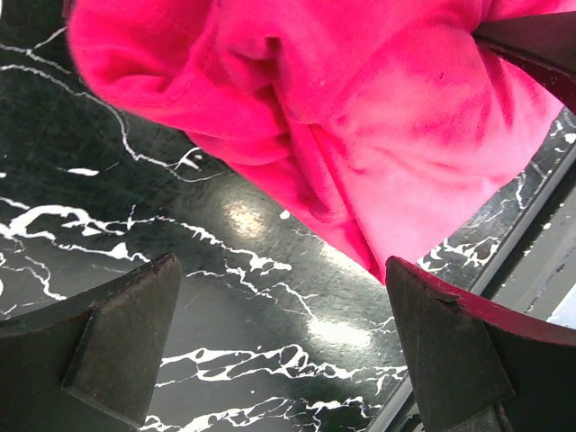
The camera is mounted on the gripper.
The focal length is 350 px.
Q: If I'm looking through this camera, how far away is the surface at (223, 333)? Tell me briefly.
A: Somewhere near 8.1 inches.
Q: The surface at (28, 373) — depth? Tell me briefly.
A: I'd say 2.4 inches.
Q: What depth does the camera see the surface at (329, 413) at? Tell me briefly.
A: Looks like 11.4 inches.
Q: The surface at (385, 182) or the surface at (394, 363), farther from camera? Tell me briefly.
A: It's the surface at (394, 363).
